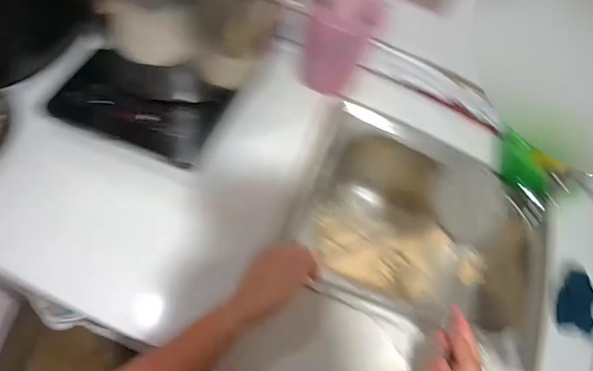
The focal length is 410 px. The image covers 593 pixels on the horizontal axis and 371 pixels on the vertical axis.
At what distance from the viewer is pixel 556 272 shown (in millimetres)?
602

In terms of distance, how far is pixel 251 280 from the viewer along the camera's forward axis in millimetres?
422

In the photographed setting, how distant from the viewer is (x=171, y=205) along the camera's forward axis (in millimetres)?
561

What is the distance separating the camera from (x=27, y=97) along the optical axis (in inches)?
19.03

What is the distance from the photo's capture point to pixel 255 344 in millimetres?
469

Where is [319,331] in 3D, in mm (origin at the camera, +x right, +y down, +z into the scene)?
(30, 183, 492)

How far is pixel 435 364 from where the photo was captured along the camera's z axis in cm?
42.1

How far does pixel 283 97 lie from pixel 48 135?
0.37 meters

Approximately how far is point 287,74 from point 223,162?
211 mm

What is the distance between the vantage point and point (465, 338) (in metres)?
0.43

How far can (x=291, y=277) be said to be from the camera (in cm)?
44.0

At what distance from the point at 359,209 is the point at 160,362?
54.5 cm

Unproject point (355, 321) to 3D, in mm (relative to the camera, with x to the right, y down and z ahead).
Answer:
(78, 175, 509)

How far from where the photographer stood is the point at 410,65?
0.71m

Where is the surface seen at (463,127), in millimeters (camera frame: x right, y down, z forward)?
(315, -120, 731)
